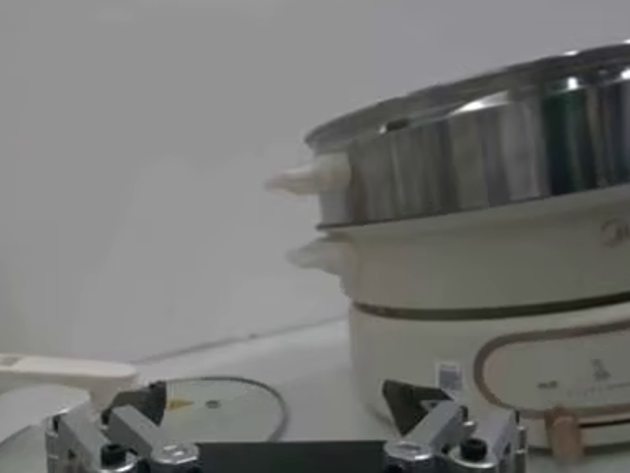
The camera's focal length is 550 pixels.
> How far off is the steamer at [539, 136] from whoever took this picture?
roughly 31.8 cm
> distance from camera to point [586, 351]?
roughly 31.8 cm
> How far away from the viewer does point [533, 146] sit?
roughly 31.9 cm
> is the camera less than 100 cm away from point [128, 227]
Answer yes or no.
yes
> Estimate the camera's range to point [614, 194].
roughly 31.0 cm
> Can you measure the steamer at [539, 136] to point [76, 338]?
roughly 64.7 cm
